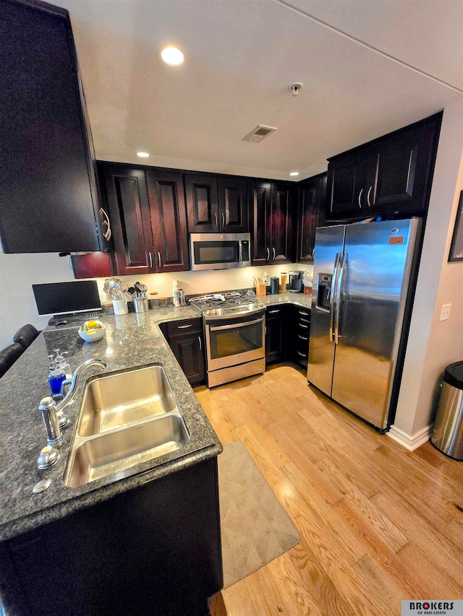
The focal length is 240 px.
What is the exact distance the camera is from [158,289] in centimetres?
298

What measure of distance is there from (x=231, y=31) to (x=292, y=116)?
0.78 m

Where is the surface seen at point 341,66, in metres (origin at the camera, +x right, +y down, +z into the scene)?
(0.53, -1.16, 1.14)

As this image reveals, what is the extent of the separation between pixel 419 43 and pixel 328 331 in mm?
1948

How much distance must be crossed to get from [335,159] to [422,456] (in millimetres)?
2689

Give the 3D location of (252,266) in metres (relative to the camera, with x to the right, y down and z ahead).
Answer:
(0.29, -0.57, 3.31)

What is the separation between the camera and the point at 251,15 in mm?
878

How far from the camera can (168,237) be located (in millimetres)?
2680

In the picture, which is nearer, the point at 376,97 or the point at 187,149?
the point at 376,97

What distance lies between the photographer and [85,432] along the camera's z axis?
3.76 feet

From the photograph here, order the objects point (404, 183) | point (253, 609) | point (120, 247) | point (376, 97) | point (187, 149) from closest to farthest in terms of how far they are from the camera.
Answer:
point (253, 609) < point (376, 97) < point (404, 183) < point (187, 149) < point (120, 247)

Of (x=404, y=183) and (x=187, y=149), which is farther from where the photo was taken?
(x=187, y=149)

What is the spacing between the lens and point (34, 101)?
93 cm

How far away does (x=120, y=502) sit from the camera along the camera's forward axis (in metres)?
0.76

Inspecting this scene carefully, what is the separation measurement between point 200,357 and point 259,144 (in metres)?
2.19

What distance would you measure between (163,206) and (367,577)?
10.4 feet

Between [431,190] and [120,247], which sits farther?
[120,247]

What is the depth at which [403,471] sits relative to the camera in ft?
5.72

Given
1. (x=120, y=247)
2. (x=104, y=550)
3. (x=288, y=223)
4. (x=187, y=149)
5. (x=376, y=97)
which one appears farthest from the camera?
(x=288, y=223)

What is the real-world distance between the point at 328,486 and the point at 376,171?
2431 mm

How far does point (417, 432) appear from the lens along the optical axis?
1961mm

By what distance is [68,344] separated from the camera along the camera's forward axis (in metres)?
1.87

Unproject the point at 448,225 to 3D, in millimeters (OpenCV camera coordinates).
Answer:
(1431, -543, 1568)
